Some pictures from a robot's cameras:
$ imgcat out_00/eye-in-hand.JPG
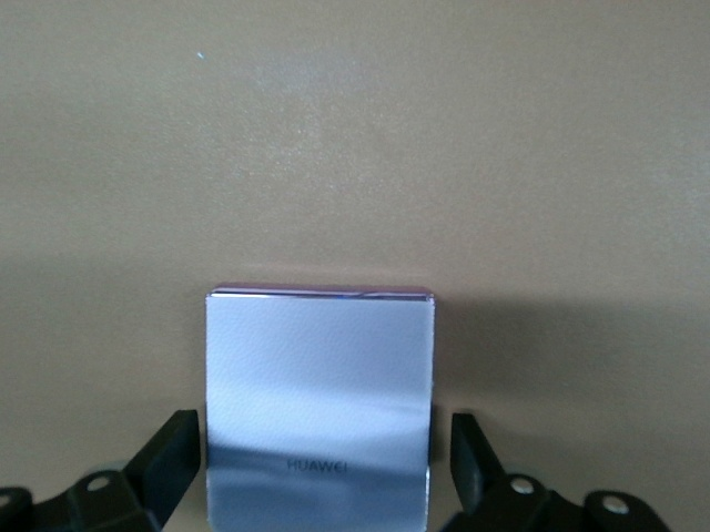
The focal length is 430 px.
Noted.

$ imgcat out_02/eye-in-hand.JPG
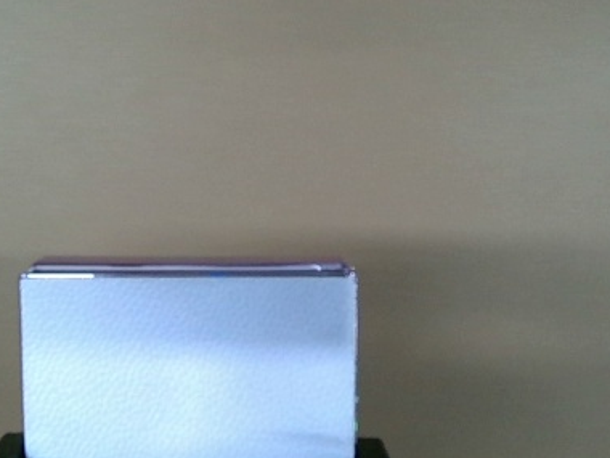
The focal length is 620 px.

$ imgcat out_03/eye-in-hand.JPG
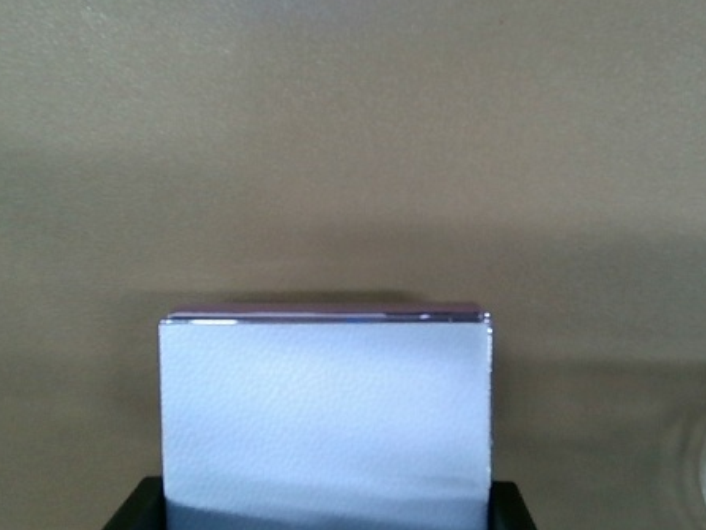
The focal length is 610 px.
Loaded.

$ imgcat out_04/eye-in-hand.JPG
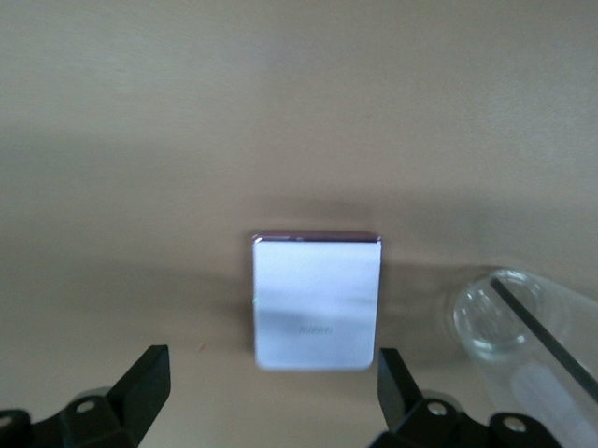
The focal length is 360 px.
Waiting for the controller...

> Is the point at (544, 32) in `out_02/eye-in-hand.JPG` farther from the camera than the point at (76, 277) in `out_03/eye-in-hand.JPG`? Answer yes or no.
yes
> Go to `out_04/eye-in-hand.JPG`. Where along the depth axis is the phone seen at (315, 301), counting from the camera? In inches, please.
8.6 inches
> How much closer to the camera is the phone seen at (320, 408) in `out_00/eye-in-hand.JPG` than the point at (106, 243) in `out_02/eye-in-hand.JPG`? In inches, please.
4.5 inches
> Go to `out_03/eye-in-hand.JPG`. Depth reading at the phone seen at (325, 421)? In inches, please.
5.3 inches
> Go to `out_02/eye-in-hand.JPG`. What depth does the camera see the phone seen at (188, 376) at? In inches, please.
5.3 inches
